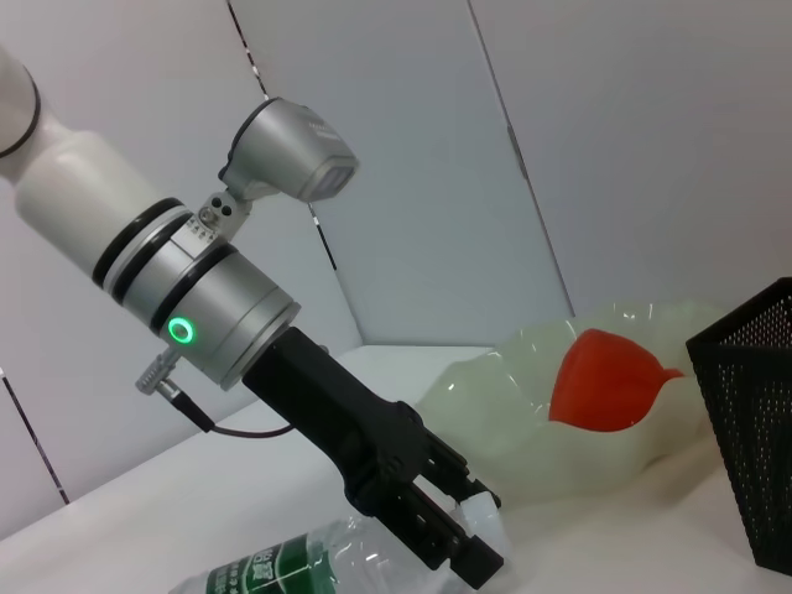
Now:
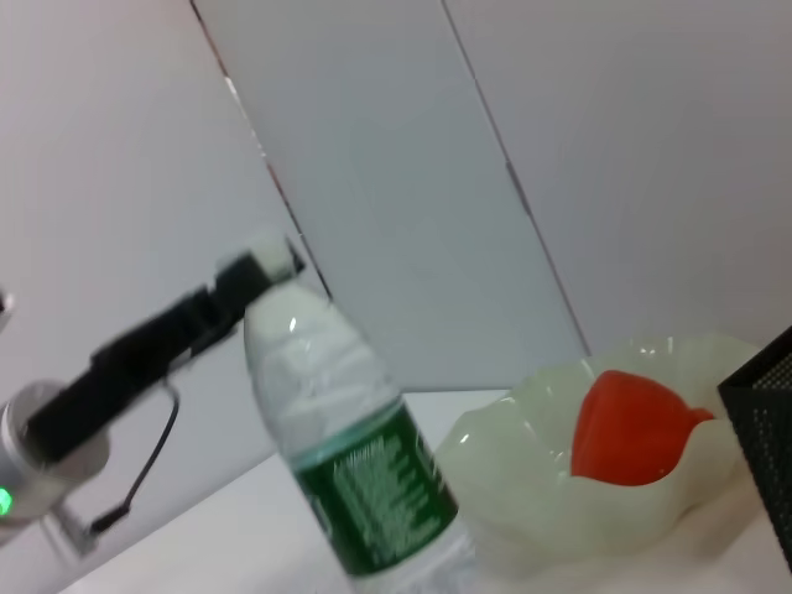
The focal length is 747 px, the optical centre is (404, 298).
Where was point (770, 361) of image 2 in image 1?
[737, 323]
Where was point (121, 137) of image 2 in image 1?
[129, 77]
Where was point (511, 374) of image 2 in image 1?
[498, 332]
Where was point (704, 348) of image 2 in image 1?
[681, 314]
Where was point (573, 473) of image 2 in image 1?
[551, 418]
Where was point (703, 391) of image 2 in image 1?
[676, 354]
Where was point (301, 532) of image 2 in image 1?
[290, 467]
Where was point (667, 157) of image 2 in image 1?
[662, 131]
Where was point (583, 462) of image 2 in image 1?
[561, 409]
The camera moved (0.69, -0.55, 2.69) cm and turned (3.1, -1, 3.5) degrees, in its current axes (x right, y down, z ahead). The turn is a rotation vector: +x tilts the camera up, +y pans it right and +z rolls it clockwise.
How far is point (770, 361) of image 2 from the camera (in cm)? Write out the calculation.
Same point in image 1: (737, 323)
Lens distortion: small
With the camera's turn undone = (737, 323) rotated by (-3.1, 1, -3.5) degrees = (756, 343)
Disparity in y = 343 - 361 = -18 px
Pixels from centre = 343 - 298 = 45 px
Depth = (focal length * move down - pixels from centre * move ahead) / disparity = (747 * (-0.55) - 45 * 2.69) / (-18) = (-410.85 - 121.05) / (-18) = -531.9 / (-18) = 29.5 cm
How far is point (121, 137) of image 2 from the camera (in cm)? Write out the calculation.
Same point in image 1: (129, 77)
Lens distortion: small
With the camera's turn undone = (129, 77) rotated by (-3.1, 1, -3.5) degrees = (136, 138)
Disparity in x = 136 - 121 = 15 px
Pixels from centre = 136 - 404 = -268 px
Depth = (focal length * move right - pixels from centre * move ahead) / disparity = (747 * 0.69 - (-268) * 2.69) / 15 = (515.43 - (-720.92)) / 15 = 1236.35 / 15 = 82.4 cm
